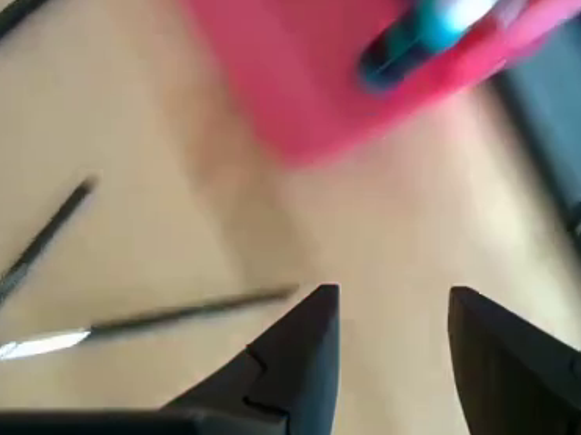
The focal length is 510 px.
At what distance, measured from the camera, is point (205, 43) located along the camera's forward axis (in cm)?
29.9

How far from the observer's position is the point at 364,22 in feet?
1.219

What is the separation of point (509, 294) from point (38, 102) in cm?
32.7

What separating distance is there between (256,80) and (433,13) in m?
0.112

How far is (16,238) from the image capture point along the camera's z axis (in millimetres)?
228

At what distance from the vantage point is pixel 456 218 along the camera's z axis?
36.4cm

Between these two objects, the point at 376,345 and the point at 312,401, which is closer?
the point at 312,401

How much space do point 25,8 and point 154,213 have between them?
0.363ft

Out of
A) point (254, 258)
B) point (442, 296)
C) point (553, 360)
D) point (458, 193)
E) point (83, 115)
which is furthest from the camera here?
point (458, 193)

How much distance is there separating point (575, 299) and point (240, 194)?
310 millimetres

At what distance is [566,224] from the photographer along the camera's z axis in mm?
417

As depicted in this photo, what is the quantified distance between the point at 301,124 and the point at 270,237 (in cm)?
7.8

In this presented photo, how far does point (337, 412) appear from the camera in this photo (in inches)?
10.84

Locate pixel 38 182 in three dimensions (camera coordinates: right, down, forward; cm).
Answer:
(-11.0, -1.5, 23.8)

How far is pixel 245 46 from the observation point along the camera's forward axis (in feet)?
1.025

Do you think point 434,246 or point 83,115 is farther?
point 434,246

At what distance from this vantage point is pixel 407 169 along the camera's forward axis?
35.3cm

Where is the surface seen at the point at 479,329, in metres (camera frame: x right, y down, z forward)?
(0.032, 0.019, 0.082)

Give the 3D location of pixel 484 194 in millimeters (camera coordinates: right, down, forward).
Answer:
(154, -18, 387)

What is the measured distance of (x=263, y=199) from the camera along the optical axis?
290mm

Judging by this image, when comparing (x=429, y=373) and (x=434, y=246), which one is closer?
(x=429, y=373)

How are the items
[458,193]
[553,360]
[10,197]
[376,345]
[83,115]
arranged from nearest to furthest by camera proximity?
[553,360]
[10,197]
[83,115]
[376,345]
[458,193]

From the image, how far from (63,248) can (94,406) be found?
0.226ft
